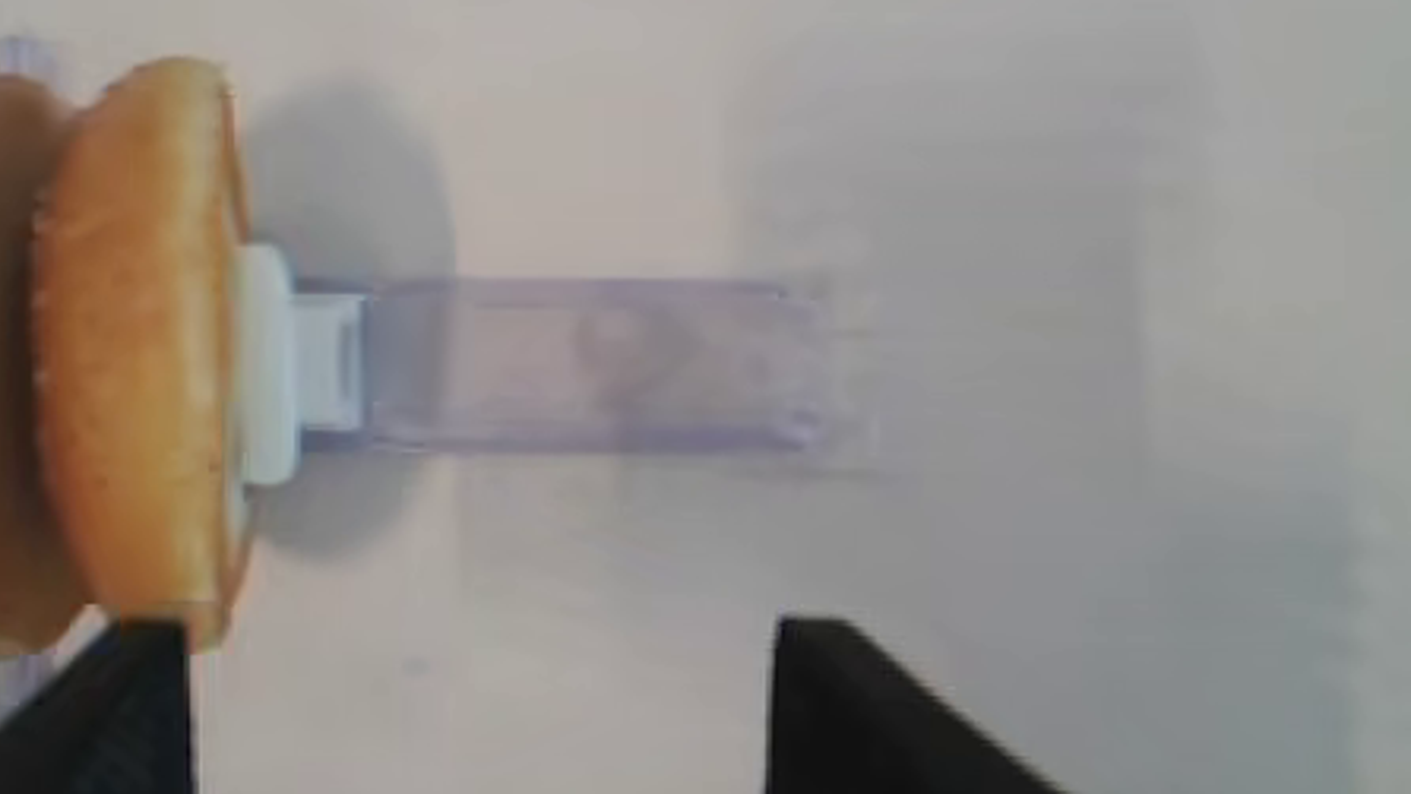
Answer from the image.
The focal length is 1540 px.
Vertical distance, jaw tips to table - 0.176 meters.
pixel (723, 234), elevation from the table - 0.000 meters.
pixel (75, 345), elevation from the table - 0.093 meters.
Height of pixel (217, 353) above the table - 0.095 meters.
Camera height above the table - 0.297 meters.
